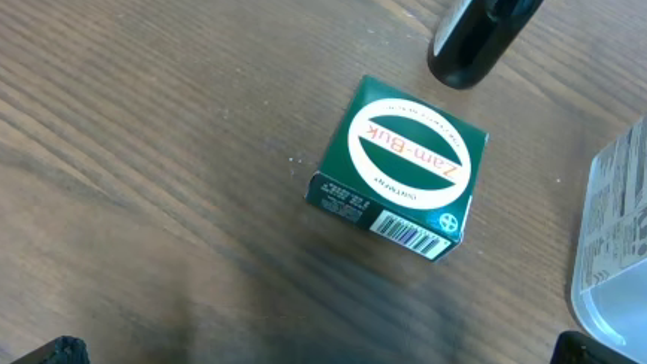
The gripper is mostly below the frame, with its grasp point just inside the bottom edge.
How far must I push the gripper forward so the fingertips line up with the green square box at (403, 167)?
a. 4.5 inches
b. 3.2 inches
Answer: a
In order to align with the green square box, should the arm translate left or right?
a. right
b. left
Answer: a
